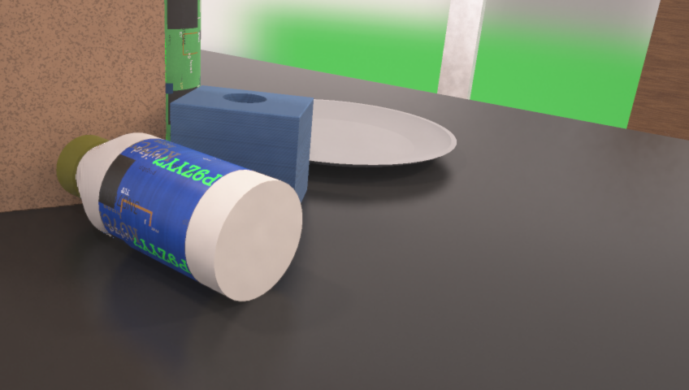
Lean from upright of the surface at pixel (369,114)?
approx. 70 degrees
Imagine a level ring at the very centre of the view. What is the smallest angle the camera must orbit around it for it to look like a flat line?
approx. 21 degrees
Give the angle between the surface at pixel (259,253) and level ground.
approx. 90 degrees
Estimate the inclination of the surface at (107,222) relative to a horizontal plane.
approx. 75 degrees
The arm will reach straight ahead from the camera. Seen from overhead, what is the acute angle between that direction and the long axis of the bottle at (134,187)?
approx. 56 degrees
